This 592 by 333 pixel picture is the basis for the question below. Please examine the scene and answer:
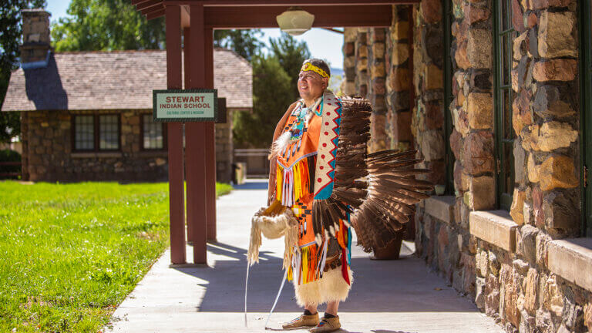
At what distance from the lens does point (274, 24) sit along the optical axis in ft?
30.8

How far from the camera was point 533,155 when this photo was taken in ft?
14.3

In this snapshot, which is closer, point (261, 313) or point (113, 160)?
point (261, 313)

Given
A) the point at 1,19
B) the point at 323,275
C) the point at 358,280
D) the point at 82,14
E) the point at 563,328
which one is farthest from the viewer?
the point at 82,14

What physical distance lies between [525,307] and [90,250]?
5.40 metres

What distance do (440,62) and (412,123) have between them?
1189mm

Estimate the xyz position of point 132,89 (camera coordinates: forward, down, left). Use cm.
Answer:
(2408, -274, 576)

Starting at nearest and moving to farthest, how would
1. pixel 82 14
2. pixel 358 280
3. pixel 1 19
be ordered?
1. pixel 358 280
2. pixel 1 19
3. pixel 82 14

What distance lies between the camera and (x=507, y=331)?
4.77 meters

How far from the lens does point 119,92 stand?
23953 mm

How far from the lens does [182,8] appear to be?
916 centimetres

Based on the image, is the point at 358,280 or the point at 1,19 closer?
the point at 358,280

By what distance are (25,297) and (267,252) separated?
11.6 ft

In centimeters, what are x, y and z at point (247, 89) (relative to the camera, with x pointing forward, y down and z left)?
(2347, -267, 168)

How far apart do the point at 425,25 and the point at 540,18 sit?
11.2ft

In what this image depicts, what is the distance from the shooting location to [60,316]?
522 centimetres

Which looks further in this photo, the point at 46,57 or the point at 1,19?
the point at 1,19

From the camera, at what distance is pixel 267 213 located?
194 inches

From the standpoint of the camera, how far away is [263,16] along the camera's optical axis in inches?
368

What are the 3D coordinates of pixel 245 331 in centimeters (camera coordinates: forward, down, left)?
(499, 120, 37)

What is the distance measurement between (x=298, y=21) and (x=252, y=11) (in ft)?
3.18

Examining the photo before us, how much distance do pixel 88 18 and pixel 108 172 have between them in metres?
23.0

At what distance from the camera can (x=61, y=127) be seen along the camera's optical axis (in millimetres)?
24312
